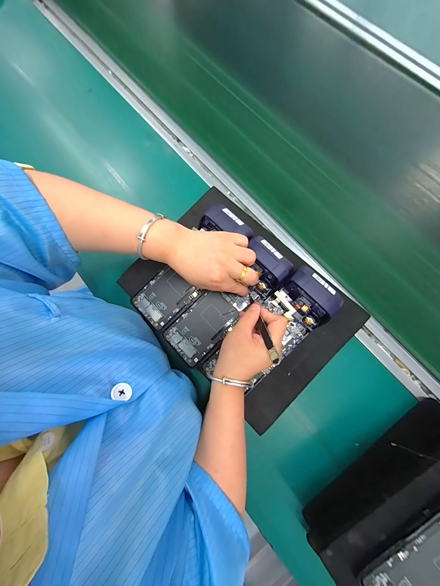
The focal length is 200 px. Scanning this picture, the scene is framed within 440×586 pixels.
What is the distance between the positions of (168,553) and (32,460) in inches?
5.24

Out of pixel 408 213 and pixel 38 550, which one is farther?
pixel 408 213

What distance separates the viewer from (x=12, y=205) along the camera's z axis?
0.672 feet

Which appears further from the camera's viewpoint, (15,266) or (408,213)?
(408,213)

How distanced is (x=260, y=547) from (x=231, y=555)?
37.85 inches

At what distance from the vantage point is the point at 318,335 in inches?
12.91

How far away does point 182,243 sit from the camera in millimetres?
267

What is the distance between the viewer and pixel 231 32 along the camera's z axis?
0.561 m

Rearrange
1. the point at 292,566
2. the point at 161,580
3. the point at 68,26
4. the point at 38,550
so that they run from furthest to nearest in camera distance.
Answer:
the point at 68,26 > the point at 292,566 > the point at 161,580 > the point at 38,550

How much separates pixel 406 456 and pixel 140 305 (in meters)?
0.417

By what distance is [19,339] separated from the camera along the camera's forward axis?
0.569ft

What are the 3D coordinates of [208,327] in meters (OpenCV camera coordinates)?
(-0.018, 0.057, 0.331)

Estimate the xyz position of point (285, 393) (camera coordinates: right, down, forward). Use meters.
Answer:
(0.101, 0.154, 0.313)

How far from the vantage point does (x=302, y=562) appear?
0.265 metres

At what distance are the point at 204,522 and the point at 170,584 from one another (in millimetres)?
59

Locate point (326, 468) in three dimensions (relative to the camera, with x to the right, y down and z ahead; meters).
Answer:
(0.159, 0.263, 0.305)

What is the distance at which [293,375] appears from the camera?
0.313 meters

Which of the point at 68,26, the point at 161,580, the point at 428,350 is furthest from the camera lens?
the point at 68,26

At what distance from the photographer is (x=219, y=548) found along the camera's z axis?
19.7 centimetres

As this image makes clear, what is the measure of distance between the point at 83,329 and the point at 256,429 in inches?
10.84

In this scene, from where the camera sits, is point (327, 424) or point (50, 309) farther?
point (327, 424)

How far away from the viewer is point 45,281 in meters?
0.247

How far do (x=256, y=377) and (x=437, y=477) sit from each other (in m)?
0.211
